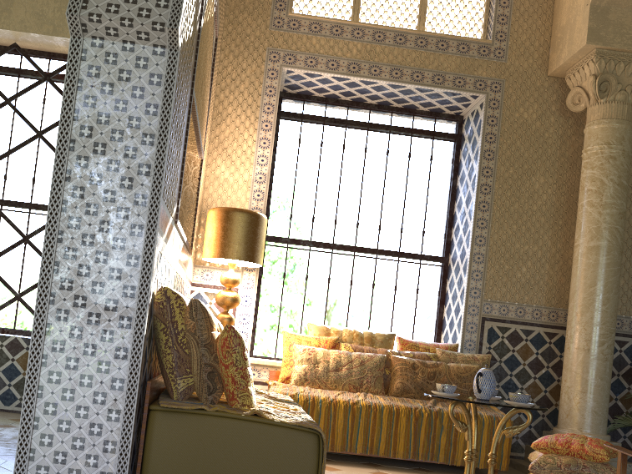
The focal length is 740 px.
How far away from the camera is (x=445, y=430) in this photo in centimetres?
844

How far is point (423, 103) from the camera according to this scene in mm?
11064

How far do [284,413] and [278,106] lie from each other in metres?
6.54

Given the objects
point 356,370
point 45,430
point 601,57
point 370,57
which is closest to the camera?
point 45,430

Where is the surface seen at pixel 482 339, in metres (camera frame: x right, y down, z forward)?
(2.23, 1.38, 10.00)

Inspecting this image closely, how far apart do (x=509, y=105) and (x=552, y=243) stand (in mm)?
1974

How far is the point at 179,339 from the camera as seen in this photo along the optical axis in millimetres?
5280

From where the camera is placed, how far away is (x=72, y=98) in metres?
4.76

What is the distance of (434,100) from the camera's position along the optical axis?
10883mm

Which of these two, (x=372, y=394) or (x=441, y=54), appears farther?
(x=441, y=54)

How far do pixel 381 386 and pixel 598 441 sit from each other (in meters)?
2.51

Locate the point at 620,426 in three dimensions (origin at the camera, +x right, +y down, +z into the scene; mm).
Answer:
(3829, 2382, 9335)

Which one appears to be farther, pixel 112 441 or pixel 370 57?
pixel 370 57

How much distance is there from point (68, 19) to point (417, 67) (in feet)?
21.3

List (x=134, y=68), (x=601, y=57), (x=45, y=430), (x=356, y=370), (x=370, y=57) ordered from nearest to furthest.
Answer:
(x=45, y=430) < (x=134, y=68) < (x=356, y=370) < (x=601, y=57) < (x=370, y=57)

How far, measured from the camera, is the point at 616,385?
399 inches

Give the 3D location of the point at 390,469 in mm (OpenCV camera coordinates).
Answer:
(845, 2633, 8236)

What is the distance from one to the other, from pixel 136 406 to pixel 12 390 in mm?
5464

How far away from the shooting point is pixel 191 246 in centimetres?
860

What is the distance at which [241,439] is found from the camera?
496cm

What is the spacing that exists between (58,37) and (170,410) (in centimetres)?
670

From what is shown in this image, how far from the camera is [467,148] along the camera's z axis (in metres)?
10.9
